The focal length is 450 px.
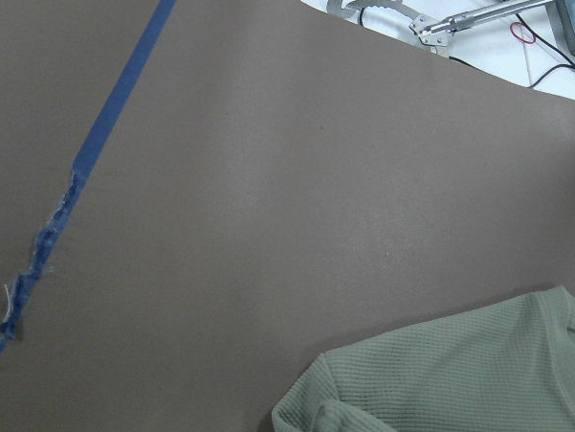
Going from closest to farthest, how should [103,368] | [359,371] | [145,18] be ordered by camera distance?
[103,368]
[359,371]
[145,18]

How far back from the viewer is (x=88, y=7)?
28.3cm

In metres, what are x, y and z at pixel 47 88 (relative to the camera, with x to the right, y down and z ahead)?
(-0.132, -0.070, 0.246)

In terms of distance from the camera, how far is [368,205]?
0.269 meters

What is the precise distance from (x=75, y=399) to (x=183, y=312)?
0.181ft

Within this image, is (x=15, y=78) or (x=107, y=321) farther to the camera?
(x=15, y=78)

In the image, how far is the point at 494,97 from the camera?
1.166ft

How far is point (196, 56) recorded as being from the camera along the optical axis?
0.946 feet

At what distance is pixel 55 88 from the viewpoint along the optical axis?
248 mm

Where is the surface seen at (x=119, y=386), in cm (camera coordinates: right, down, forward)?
(-7.1, 7.2, 18.7)

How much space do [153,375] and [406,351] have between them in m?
0.125

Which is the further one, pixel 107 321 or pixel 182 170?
pixel 182 170

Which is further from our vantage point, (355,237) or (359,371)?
(355,237)

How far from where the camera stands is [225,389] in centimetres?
19.8

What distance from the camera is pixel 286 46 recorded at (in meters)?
0.316

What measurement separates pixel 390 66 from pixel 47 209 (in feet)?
0.833

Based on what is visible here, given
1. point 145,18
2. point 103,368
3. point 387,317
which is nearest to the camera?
point 103,368

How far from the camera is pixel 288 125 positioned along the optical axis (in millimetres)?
282

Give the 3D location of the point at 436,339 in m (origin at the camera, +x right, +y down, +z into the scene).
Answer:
(0.080, 0.066, 0.237)

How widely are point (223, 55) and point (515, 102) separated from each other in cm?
23.7

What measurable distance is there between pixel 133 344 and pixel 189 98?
0.148 metres

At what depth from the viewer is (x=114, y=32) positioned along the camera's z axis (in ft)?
0.916

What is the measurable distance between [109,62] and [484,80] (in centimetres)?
28.4
